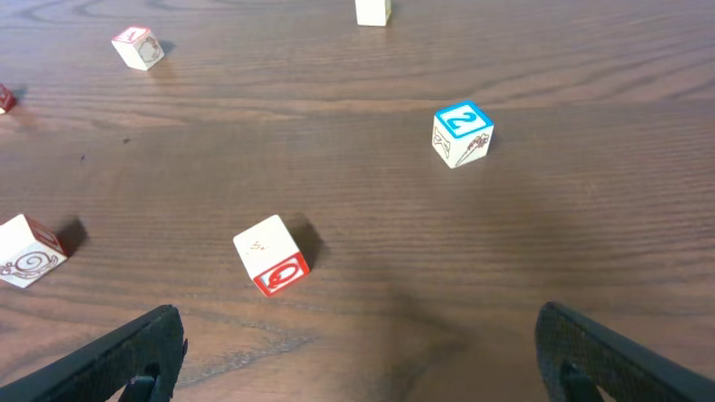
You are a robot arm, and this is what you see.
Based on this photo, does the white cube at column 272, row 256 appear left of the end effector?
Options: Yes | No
Yes
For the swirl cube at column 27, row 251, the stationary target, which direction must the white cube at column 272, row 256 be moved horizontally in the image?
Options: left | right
left
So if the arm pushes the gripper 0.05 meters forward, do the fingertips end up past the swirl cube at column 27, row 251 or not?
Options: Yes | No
No
